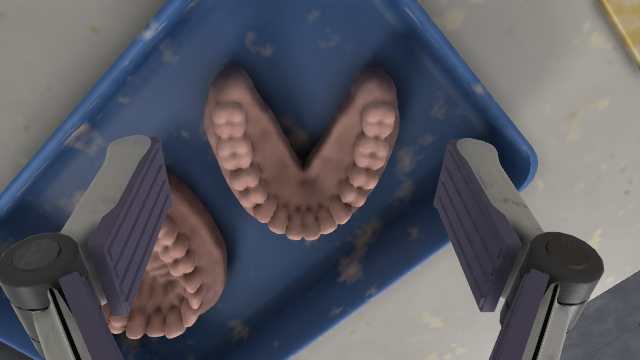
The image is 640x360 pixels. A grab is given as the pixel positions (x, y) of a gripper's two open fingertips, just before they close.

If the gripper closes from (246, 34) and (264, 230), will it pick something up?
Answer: Yes

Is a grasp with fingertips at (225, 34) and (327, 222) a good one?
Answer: Yes

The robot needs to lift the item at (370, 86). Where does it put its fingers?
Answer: [[207, 178], [418, 107]]

